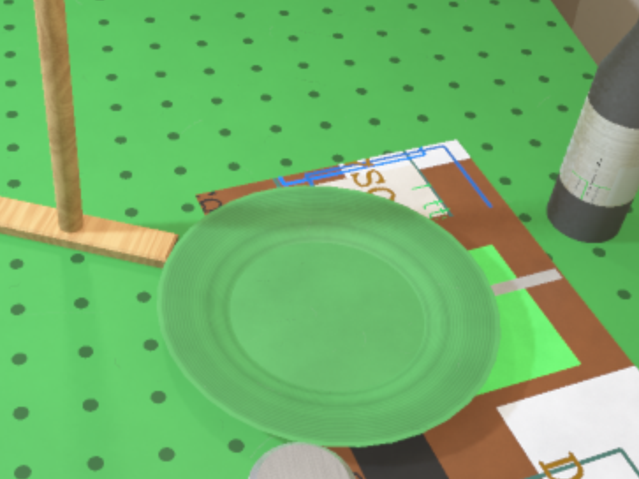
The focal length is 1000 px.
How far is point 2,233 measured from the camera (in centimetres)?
74.7

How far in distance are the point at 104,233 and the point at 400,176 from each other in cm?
25.3

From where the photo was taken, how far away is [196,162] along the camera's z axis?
2.724ft

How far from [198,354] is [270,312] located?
70 mm

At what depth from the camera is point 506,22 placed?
1.031 m

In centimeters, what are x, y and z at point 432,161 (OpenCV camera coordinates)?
(9.5, -6.7, 86.2)

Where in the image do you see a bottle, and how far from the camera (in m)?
(627,108), 0.720 m

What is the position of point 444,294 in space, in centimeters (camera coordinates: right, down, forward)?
(9.1, 4.1, 74.0)

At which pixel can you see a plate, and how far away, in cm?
(328, 316), 72.1 cm

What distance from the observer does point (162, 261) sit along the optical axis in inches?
28.90

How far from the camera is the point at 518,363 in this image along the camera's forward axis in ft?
2.343

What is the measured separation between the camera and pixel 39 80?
0.887 m

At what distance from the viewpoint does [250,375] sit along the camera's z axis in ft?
2.197

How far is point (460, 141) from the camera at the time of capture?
88.6 centimetres
